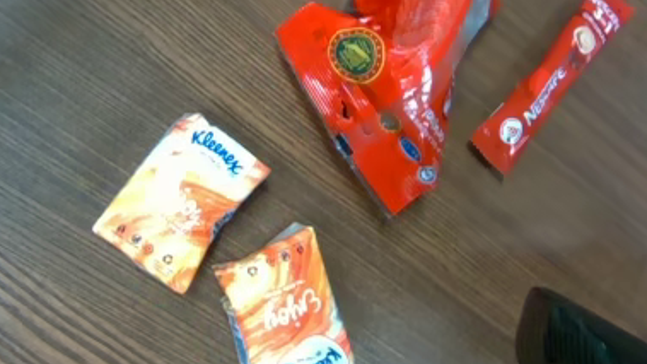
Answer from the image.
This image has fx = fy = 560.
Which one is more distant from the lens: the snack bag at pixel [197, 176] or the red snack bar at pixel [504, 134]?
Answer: It would be the red snack bar.
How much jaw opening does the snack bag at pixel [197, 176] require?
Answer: About 0.048 meters.
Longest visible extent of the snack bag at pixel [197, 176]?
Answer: It's 0.070 meters long.
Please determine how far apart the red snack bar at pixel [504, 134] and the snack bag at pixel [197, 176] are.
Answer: Roughly 0.188 meters.
